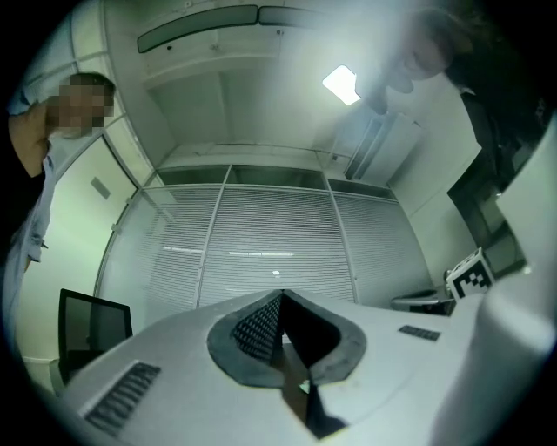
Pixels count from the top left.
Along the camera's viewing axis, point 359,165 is one hundred sixty-four centimetres out.
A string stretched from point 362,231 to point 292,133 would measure one hundred eighty-four centimetres.
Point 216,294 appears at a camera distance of eighty-seven centimetres.
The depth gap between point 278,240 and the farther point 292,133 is seventy-six centimetres.
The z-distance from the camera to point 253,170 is one hundred sixty-nine centimetres.
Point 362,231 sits one hundred thirty-four centimetres from the camera.
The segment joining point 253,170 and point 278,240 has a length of one hundred eight centimetres.
